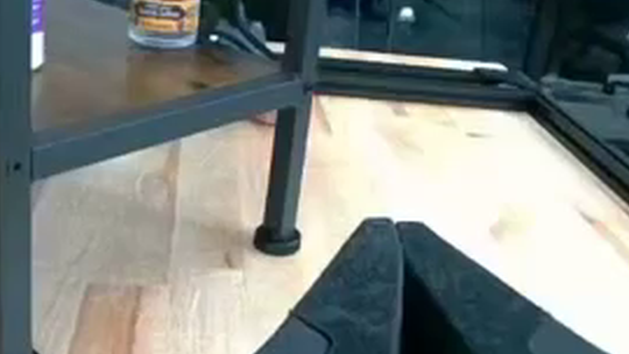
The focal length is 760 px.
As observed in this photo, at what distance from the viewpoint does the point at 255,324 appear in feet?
1.333

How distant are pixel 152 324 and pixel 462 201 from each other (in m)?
0.274

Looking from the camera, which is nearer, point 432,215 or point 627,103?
point 432,215

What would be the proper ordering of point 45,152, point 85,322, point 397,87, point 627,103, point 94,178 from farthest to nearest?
point 627,103 > point 397,87 > point 94,178 > point 85,322 > point 45,152

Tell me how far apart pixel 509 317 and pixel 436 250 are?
0.020 meters

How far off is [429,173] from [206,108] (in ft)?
0.926

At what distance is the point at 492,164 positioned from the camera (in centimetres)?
65.7

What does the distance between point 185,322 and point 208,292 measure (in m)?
0.032

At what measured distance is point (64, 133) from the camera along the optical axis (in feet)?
1.065

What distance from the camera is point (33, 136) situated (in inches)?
12.09

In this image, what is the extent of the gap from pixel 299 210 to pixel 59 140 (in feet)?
0.779

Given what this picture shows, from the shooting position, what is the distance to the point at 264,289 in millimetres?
437

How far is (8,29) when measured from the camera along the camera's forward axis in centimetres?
28.4

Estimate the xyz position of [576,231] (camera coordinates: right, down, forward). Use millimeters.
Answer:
(193, 40, 556)

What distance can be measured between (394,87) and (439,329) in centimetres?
72.7

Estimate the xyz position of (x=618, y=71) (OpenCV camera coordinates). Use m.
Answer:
(1.572, -0.549, 3.848)

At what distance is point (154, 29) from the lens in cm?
45.3

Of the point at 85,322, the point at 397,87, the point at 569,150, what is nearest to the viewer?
the point at 85,322

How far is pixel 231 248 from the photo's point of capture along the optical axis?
0.473m

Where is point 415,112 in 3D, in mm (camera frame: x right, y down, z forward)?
(102, -65, 757)

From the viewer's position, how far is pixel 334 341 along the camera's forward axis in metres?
0.070

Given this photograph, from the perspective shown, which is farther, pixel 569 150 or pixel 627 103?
pixel 627 103
